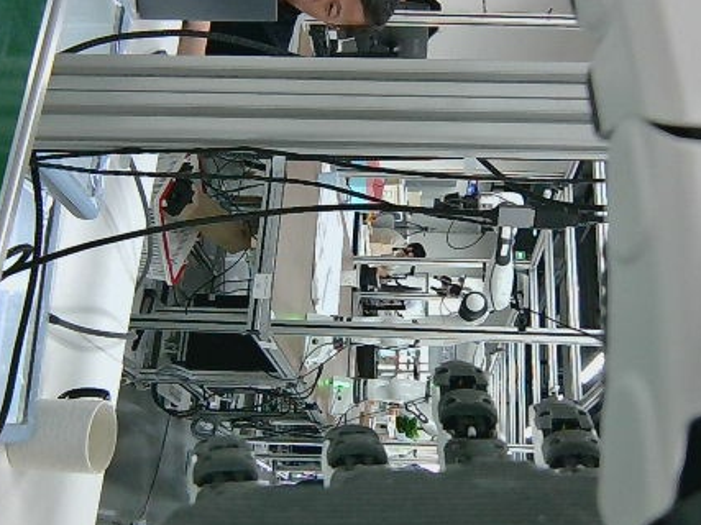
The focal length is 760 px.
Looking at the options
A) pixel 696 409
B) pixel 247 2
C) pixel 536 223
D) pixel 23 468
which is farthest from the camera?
pixel 247 2

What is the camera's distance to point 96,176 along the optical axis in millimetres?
861

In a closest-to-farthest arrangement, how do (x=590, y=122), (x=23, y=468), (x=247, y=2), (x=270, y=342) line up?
(x=590, y=122) < (x=23, y=468) < (x=247, y=2) < (x=270, y=342)

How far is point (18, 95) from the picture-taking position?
13.83 inches

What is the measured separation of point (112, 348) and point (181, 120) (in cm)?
73.8

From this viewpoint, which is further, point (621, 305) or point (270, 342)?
point (270, 342)

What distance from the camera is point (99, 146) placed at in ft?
1.692

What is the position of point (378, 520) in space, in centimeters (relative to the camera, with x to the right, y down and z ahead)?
(0.3, 2.9, 8.5)

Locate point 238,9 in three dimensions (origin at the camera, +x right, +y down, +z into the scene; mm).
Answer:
(-175, -399, 1211)

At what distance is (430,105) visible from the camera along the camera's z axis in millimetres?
487

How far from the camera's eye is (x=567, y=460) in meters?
0.174

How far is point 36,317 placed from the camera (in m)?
0.870

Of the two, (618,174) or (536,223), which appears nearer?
(618,174)

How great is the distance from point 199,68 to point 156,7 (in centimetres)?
81.2

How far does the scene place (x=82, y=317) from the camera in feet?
3.483

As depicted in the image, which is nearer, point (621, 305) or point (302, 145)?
point (621, 305)

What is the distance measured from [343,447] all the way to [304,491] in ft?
0.443

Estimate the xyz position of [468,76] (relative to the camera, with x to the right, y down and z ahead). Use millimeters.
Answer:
(77, -121, 492)

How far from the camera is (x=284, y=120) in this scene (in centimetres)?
49.9

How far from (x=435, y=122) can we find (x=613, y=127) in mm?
408

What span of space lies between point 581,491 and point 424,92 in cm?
42.1

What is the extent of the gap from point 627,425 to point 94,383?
1.115m

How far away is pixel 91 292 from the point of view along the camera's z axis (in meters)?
1.082
